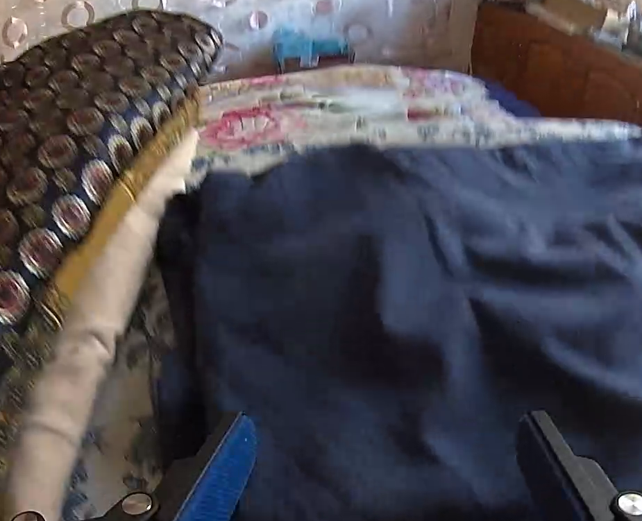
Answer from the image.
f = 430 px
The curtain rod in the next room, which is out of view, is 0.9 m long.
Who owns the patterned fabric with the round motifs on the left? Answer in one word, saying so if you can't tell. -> Unknown
Give the depth of the navy garment seen at (x=463, y=295) relative to the camera. Use a full sentence. -> From the lens, the navy garment seen at (x=463, y=295) is about 16.3 centimeters away.
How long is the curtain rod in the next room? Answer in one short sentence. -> The curtain rod is 0.9 m long.
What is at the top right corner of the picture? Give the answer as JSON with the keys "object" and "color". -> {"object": "wooden furniture", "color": "brown"}
How far off is the spot at pixel (x=348, y=28) from whoever took this picture? Use a full sentence. -> The distance between the lens and the spot at pixel (x=348, y=28) is 172.8 centimeters.
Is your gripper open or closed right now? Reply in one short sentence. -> My gripper is open.
